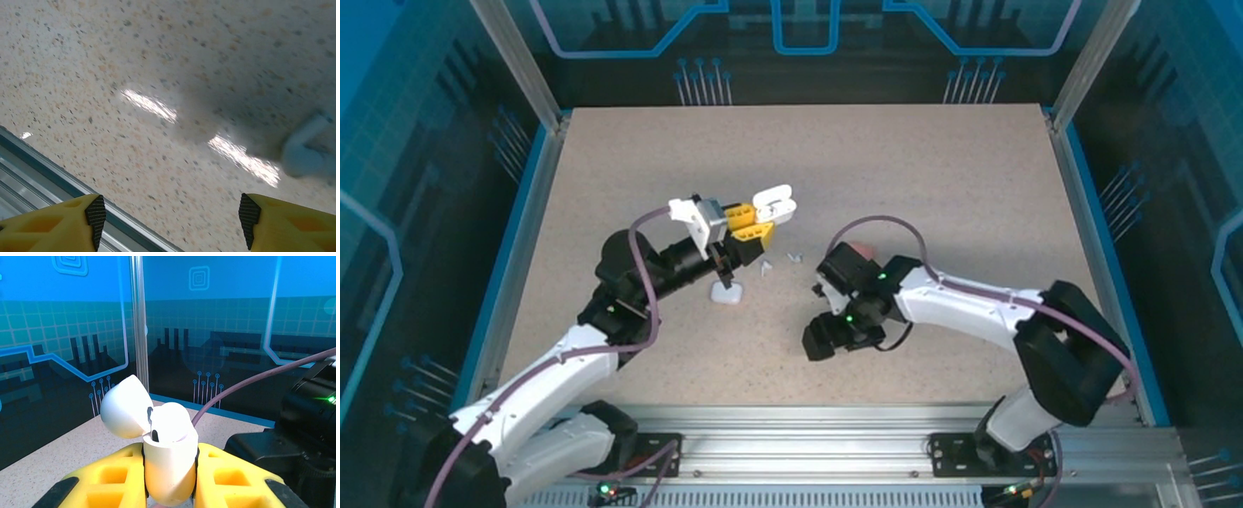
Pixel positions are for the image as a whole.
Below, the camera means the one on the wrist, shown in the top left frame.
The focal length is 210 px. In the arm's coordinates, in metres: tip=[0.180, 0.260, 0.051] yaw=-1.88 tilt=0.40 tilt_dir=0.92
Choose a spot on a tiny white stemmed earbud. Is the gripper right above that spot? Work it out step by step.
Tiny white stemmed earbud: pixel (308, 153)
Where the gripper would land: (195, 163)
Offset right in the picture ≈ 0.057 m
Offset up in the picture ≈ 0.018 m
Picture right, in the arm's axes = (cos(yaw), sin(yaw)) = (cos(-1.88), sin(-1.88)) = (-0.304, -0.953)
Picture up, in the arm's axes = (-sin(yaw), cos(yaw)) = (0.953, -0.304)
Move = offset right × picture right + offset up × picture up = 0.057 × (-0.304, -0.953) + 0.018 × (0.953, -0.304) = (0.000, -0.060) m
New position = tip + move = (0.180, 0.260) + (0.000, -0.060) = (0.180, 0.200) m
Distance to move = √(0.000² + (-0.060)²) = 0.060 m
Lined up (within 0.02 m)? 0.060 ≥ 0.02, so no
